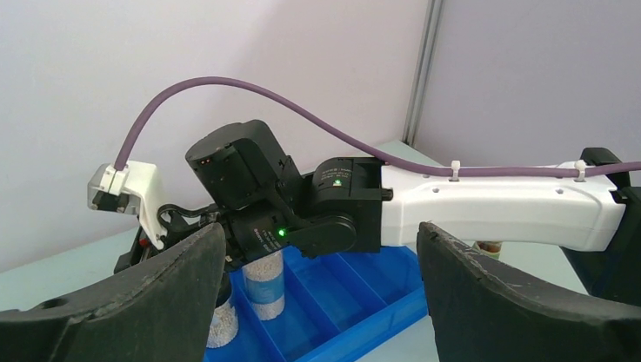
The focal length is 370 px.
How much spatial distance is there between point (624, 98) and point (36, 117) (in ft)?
3.259

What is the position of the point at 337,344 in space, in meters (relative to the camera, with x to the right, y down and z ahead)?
(0.020, 0.201, 0.454)

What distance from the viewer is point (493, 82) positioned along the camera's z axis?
0.871 m

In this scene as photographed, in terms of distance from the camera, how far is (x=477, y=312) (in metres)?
0.092

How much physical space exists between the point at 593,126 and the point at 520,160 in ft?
0.557

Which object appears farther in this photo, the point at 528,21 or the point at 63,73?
the point at 528,21

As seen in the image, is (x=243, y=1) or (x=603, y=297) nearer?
(x=603, y=297)

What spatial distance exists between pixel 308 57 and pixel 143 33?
1.065ft

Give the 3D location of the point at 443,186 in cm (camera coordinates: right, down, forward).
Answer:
(9.7, 0.4, 29.5)

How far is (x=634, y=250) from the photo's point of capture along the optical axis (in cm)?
27.0

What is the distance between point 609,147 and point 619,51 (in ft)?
0.582

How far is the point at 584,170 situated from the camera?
11.40 inches

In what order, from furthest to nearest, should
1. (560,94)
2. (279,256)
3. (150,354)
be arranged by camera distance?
(560,94)
(279,256)
(150,354)

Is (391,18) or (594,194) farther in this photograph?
(391,18)

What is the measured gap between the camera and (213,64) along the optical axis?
680mm

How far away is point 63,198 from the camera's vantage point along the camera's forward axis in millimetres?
636

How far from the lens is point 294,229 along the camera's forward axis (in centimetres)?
30.2

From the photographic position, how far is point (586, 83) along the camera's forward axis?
719 millimetres

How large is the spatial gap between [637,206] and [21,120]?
2.409ft

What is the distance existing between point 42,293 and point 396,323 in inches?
21.89

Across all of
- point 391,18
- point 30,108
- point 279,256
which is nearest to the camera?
point 279,256

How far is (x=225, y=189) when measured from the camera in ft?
0.966

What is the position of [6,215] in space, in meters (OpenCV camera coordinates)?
(-0.503, 0.056, 0.597)
